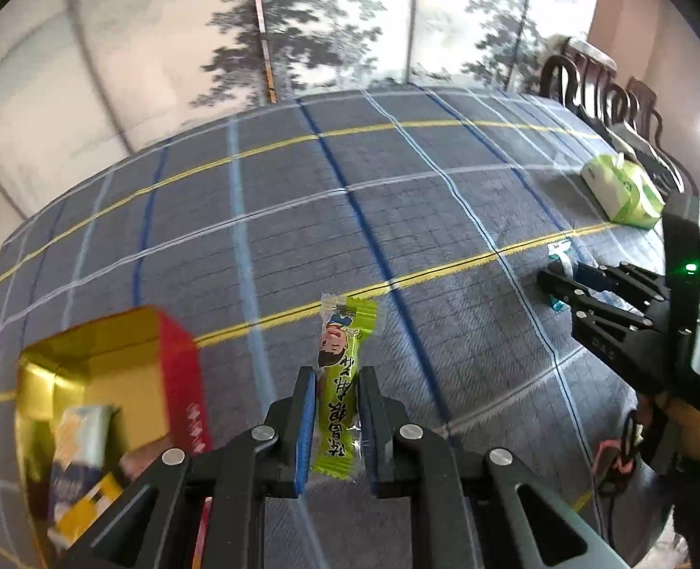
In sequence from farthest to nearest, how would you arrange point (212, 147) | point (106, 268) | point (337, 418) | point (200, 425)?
1. point (212, 147)
2. point (106, 268)
3. point (200, 425)
4. point (337, 418)

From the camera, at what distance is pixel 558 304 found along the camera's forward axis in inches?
8.15

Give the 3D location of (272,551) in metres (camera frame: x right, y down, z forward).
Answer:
(-0.045, 0.160, 0.119)

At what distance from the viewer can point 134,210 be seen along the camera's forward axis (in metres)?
0.27

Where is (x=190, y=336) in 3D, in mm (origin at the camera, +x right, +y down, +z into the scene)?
(-111, 35, 184)

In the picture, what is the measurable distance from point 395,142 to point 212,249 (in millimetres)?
235

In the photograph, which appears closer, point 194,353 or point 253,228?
point 194,353

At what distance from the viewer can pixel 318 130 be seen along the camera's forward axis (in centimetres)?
33.2

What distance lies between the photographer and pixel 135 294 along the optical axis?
0.693 feet

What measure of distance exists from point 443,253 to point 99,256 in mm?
345

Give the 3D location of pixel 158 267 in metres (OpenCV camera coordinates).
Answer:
(-0.170, -0.017, 0.226)

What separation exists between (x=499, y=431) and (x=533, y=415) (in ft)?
0.10

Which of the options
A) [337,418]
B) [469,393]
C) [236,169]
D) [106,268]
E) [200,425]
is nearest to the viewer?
[337,418]

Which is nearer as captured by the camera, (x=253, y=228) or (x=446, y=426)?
(x=446, y=426)

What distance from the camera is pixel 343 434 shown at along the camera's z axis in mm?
98

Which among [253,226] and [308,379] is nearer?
[308,379]

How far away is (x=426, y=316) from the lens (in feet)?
0.67

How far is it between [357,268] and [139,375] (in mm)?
188

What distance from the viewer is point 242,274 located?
22.1cm

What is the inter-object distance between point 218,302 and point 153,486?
17.6 cm

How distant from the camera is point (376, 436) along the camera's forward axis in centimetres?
7.2

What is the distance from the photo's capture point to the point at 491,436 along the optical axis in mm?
158

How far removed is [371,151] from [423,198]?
3.57 inches
